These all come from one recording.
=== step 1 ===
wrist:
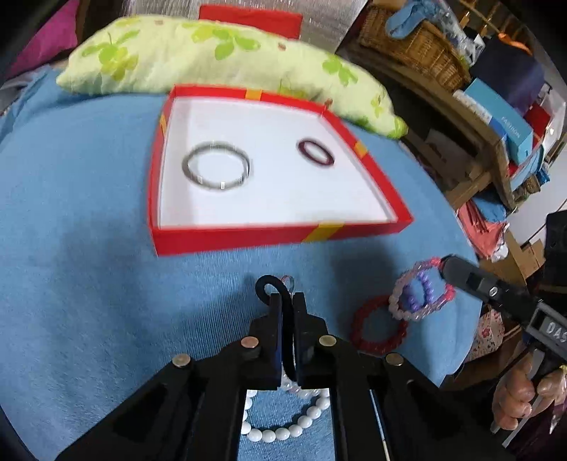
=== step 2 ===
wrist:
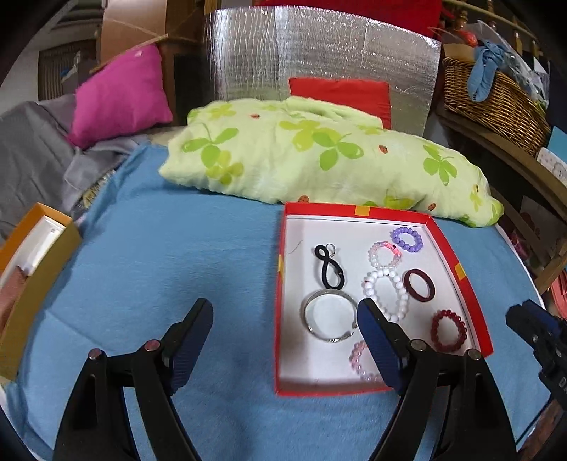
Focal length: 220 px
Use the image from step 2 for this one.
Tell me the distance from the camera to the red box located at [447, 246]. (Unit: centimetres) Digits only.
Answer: 27.8
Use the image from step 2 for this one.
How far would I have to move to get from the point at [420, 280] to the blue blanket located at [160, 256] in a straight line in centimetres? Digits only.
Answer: 37.4
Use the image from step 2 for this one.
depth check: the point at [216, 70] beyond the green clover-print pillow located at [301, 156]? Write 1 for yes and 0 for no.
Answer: 1
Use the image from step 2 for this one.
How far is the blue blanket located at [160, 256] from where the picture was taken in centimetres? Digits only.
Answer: 28.4
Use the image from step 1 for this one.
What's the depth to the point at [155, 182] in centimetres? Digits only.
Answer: 14.1
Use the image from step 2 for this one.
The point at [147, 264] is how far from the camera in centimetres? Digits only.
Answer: 27.1
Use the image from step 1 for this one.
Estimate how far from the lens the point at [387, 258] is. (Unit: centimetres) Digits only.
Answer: 21.7
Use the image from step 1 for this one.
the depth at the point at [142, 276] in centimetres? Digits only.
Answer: 12.3
